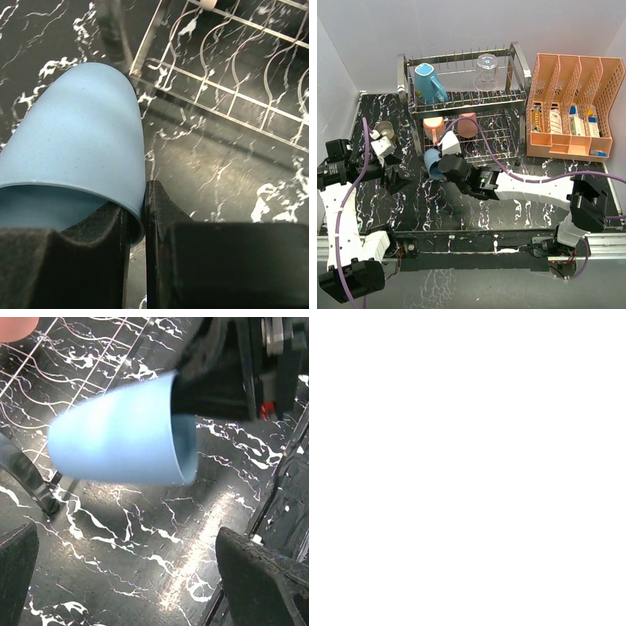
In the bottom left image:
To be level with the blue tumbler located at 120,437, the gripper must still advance 0.073 m.
